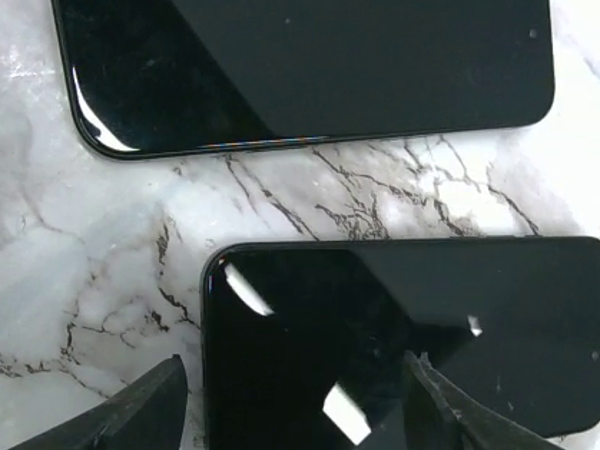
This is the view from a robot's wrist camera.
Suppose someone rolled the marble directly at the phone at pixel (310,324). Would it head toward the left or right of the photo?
right

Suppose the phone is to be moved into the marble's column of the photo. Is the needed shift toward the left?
yes

